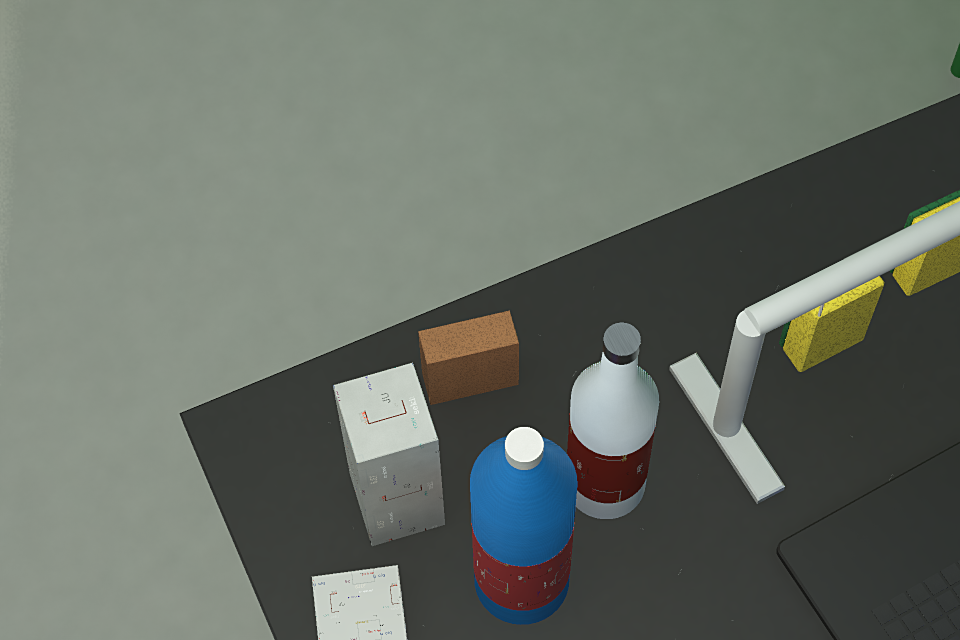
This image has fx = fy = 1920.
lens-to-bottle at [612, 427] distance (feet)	5
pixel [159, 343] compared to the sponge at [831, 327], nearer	sponge at [831, 327]
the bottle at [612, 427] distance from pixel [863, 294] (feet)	1
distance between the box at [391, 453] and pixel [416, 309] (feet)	3
